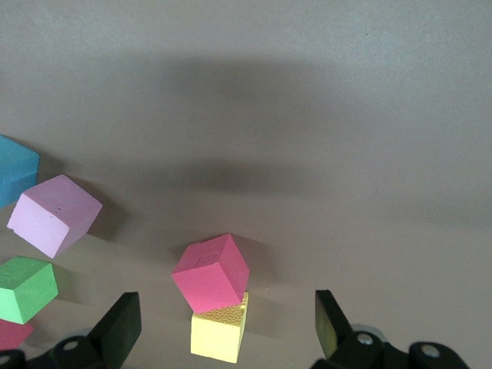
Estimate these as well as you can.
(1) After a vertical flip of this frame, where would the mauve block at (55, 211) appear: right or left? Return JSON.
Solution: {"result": "left"}
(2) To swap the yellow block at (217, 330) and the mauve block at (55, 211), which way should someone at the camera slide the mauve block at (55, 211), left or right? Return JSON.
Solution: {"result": "right"}
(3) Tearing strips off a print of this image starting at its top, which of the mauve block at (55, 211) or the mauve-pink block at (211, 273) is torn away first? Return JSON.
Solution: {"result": "the mauve block"}
